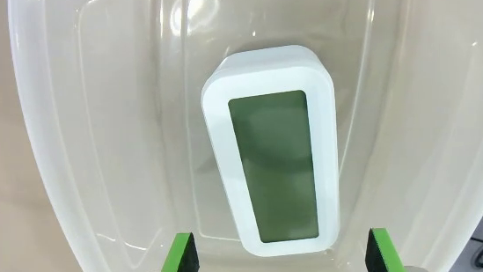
Operator: Give your best guess for how wide the clock is. In inches, please. Leave out the unit.
Robot: 2.7
Operator: What's the z-distance of the clock from the camera (inches)? Leave out the unit.
Robot: 7.6
